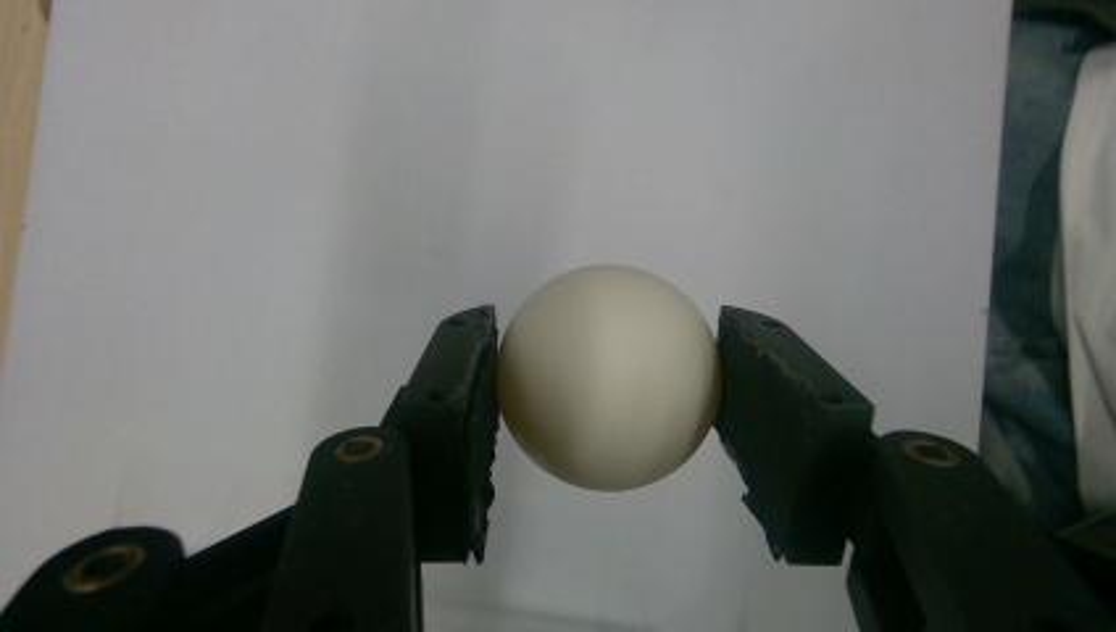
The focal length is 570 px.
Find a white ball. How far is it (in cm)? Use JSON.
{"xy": [609, 362], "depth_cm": 8.0}
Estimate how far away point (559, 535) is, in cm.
27.5
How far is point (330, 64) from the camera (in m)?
0.303
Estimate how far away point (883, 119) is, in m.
0.262
